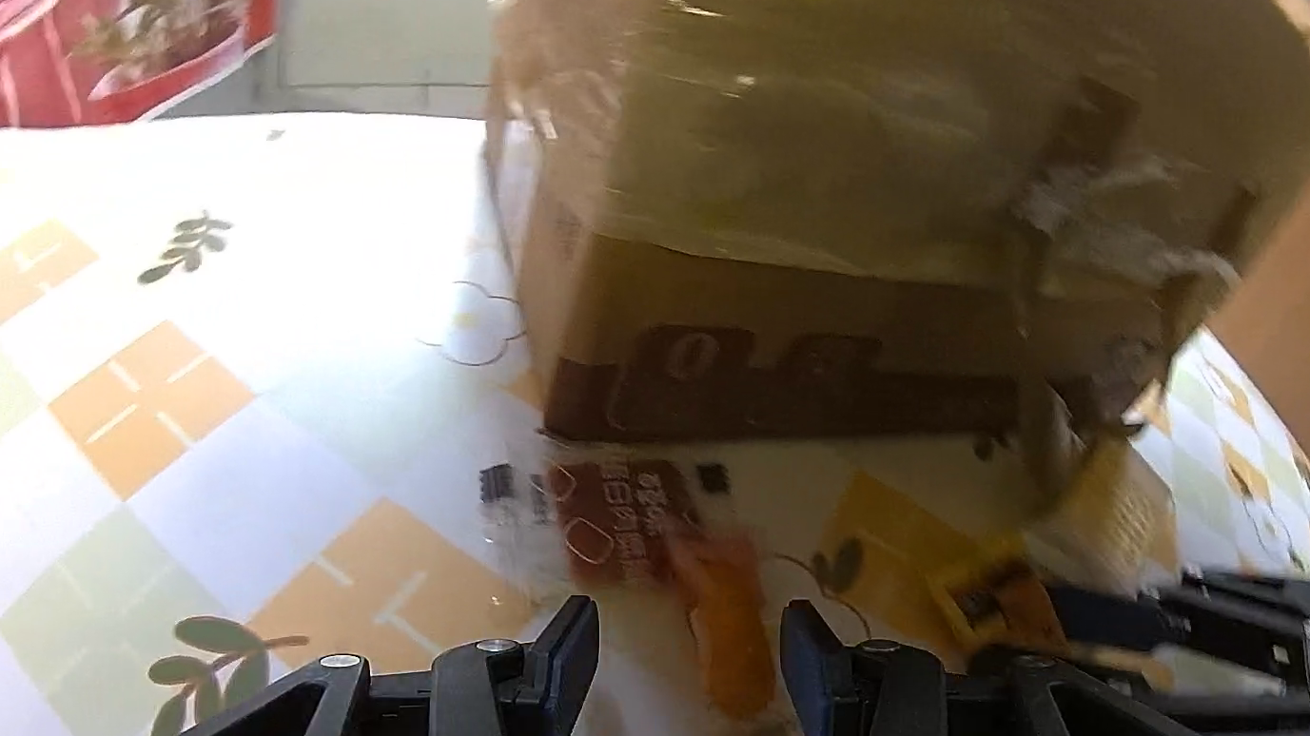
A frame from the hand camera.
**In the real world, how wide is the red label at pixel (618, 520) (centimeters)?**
Roughly 3.8 cm

